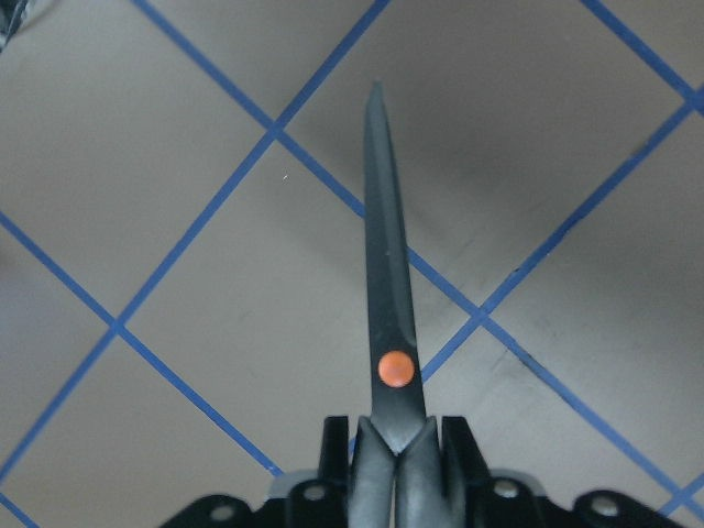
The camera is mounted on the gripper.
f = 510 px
Q: What is the depth value of the point at <145, 352>?
A: roughly 49.8 cm
Q: Give me the range from the camera to the point at <255, 53>.
A: roughly 44.6 cm
Q: What distance separates the point at <102, 37> from the camera?
A: roughly 45.9 cm
